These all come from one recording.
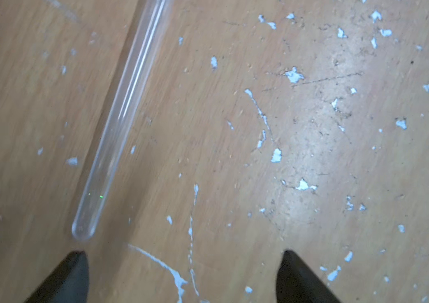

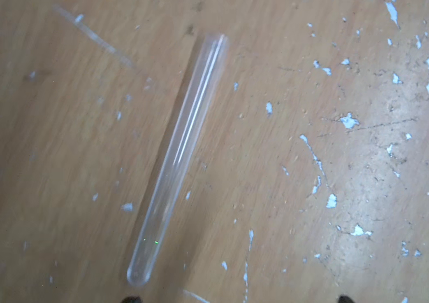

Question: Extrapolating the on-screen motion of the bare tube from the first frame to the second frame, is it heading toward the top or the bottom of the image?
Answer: the bottom

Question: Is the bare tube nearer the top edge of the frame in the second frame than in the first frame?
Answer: no

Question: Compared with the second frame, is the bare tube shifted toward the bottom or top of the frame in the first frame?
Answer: top

